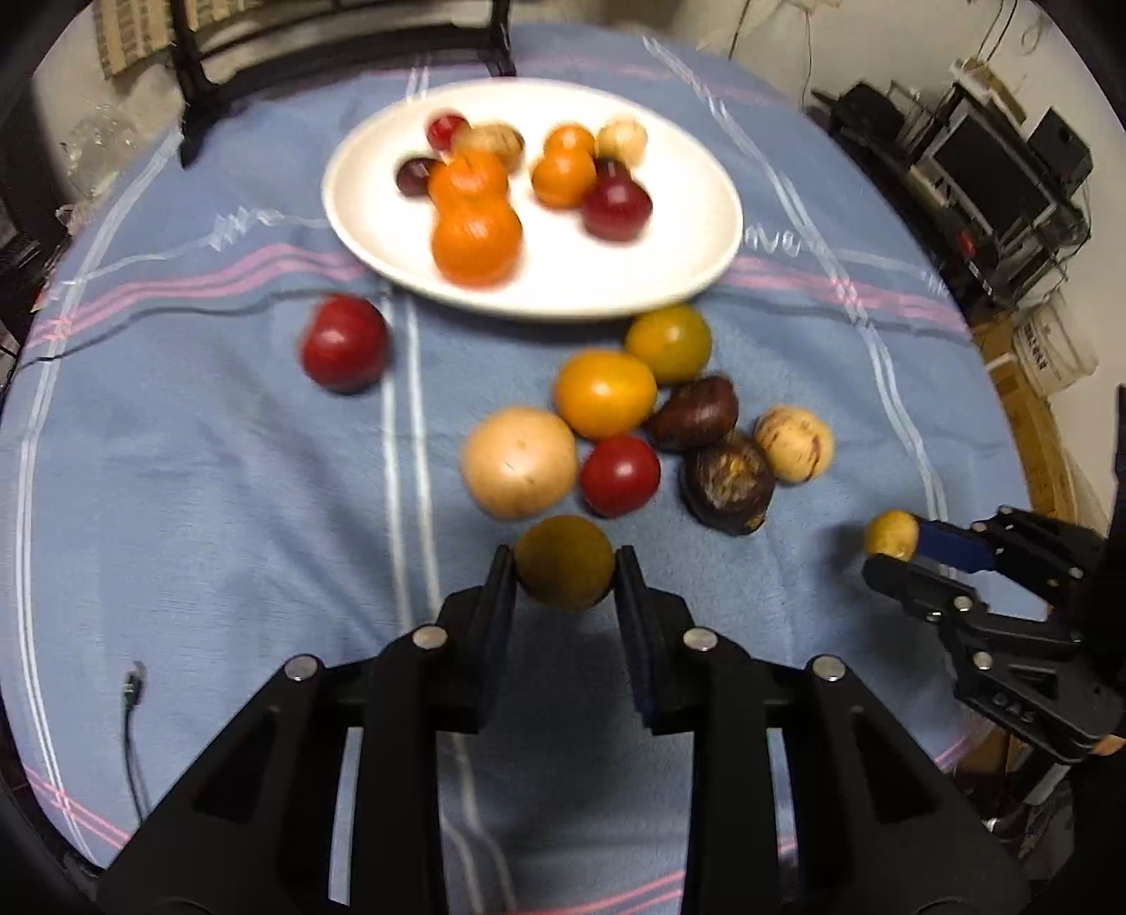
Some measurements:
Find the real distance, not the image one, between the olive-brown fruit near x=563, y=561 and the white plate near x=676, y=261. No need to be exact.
19 centimetres

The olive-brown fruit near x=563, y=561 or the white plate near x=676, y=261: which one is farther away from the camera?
the white plate

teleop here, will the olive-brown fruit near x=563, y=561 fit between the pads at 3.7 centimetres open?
yes

